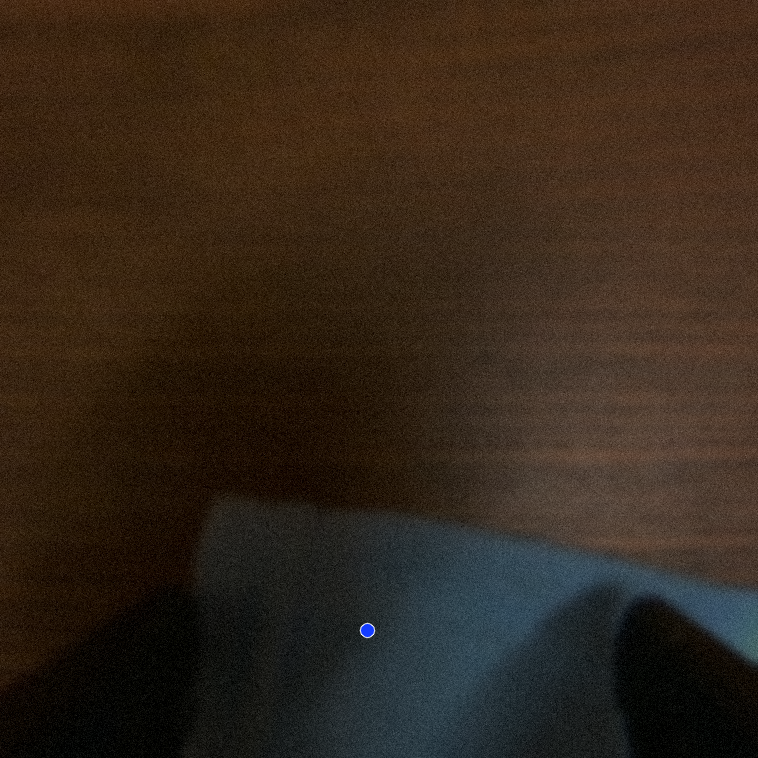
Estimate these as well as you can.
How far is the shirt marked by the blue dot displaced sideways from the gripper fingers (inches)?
left by 0.2 inches
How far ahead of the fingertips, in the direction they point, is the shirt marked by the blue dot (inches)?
0.2 inches
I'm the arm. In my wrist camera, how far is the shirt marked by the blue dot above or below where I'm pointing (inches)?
down by 0.3 inches
